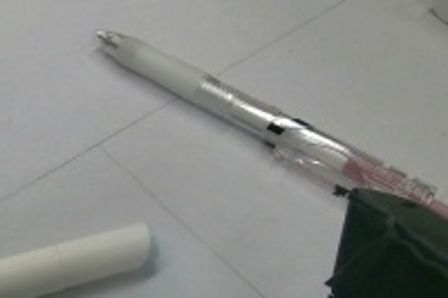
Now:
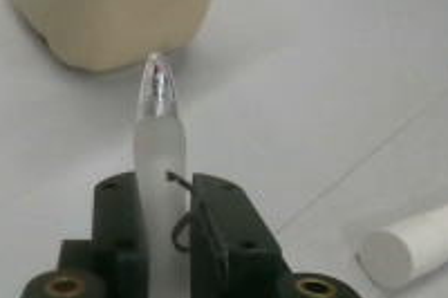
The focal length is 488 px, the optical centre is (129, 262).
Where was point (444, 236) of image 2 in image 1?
out of view
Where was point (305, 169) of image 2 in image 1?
out of view
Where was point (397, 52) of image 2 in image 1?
out of view
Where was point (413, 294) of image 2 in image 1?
out of view
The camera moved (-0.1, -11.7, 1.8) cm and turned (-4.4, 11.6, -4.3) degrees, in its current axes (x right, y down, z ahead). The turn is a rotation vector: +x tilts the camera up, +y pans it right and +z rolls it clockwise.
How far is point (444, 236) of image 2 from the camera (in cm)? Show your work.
Match in image 1: out of view, so can't triangulate
Depth by eye ≈ 19.6 cm
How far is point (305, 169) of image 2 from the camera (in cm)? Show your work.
Match in image 1: out of view, so can't triangulate
Depth by eye ≈ 22.7 cm
